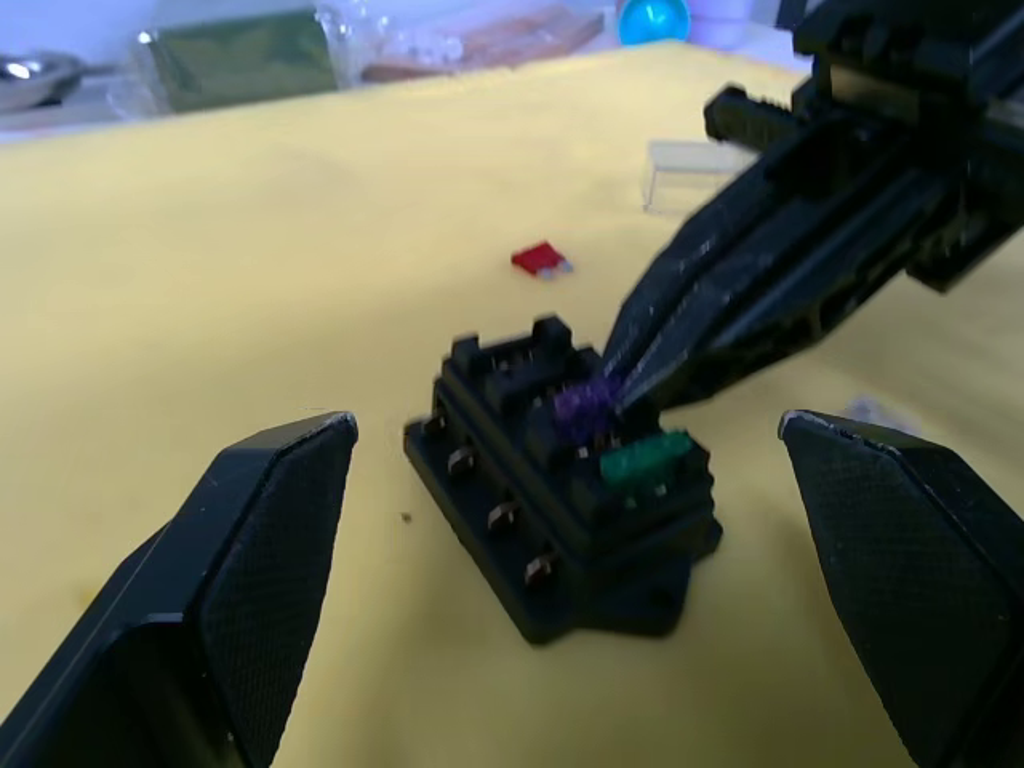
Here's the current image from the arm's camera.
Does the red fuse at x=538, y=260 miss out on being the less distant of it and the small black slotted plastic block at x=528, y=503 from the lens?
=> yes
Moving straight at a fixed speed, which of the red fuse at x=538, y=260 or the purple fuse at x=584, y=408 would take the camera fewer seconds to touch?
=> the purple fuse
